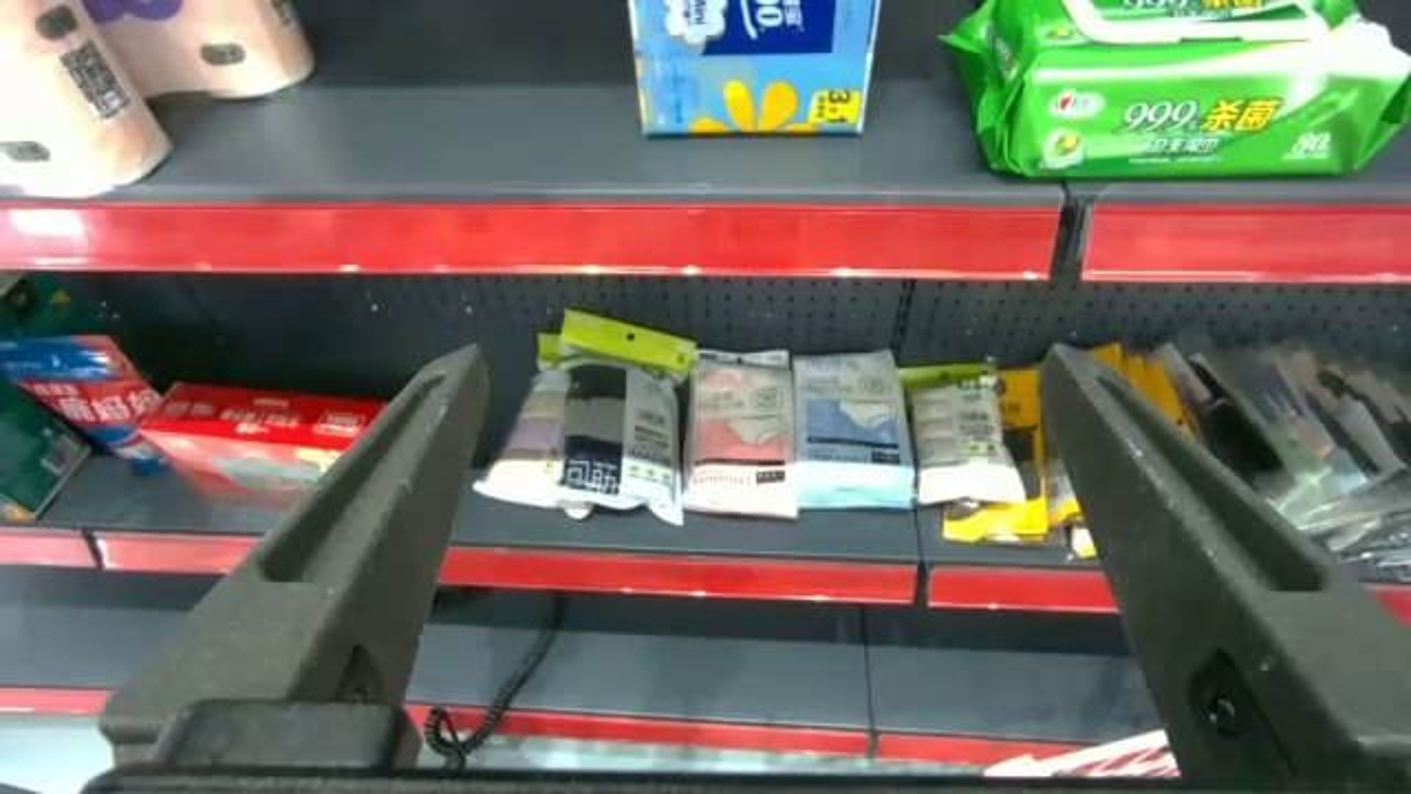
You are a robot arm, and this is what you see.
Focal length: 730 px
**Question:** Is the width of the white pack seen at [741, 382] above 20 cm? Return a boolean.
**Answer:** False

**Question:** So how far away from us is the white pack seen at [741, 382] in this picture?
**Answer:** Roughly 0.824 m.

